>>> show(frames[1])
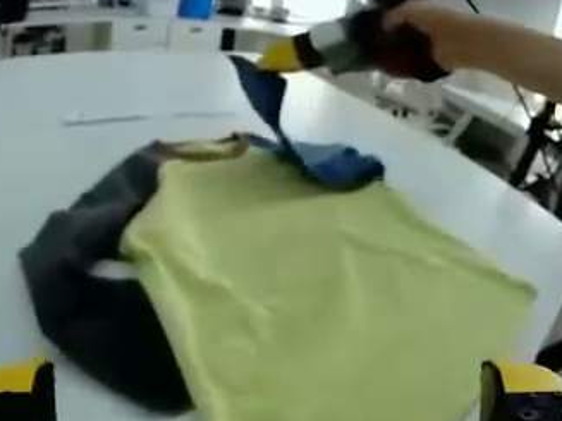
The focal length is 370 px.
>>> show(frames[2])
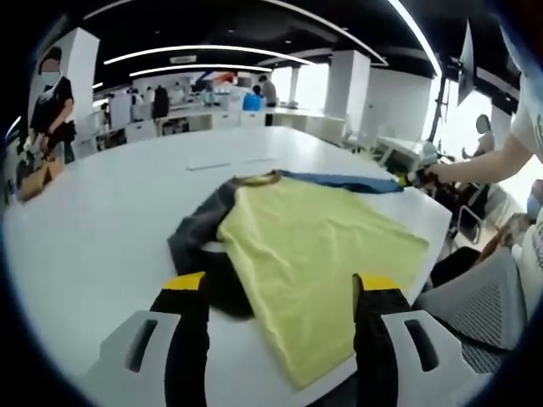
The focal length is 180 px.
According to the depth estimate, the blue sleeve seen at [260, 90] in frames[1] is 374 mm from the camera.
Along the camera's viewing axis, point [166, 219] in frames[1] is 302 mm out.
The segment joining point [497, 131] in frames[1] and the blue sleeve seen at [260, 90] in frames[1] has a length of 2587 mm.
